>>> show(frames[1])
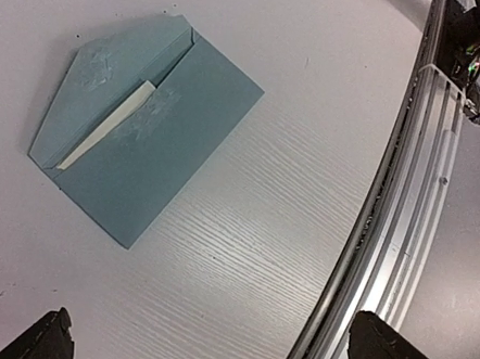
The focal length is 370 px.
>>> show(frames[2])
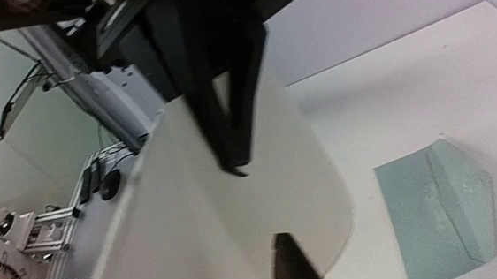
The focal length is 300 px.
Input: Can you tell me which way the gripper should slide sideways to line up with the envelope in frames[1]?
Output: left
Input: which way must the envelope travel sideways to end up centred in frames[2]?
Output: left
